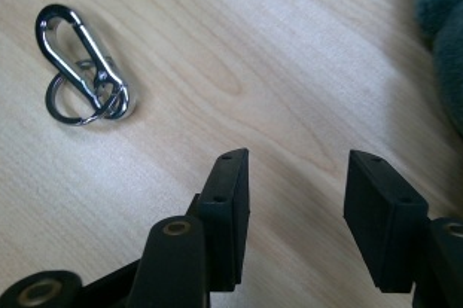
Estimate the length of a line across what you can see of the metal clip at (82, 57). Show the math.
Real size: about 3.9 cm
Opposite edges: (76, 14), (92, 119)
Apparent size = sqrt((92 - 76)^2 + (119 - 14)^2) = 106 px
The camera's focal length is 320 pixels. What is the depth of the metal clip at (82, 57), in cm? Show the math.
Distance from the camera = focal length * real size / apparent size = 320 * 3.9 / 106 = 11.8 cm
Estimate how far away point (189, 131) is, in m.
0.128
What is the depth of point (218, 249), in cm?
7.6
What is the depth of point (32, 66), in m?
0.134
